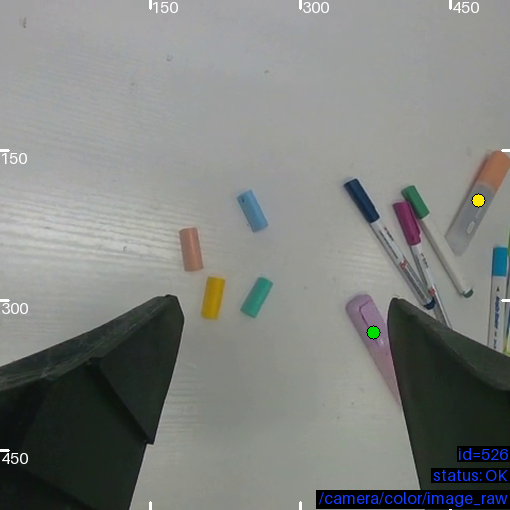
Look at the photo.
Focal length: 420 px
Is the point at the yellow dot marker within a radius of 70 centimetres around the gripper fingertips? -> yes
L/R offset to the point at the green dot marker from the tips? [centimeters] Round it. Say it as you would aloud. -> seven centimetres right
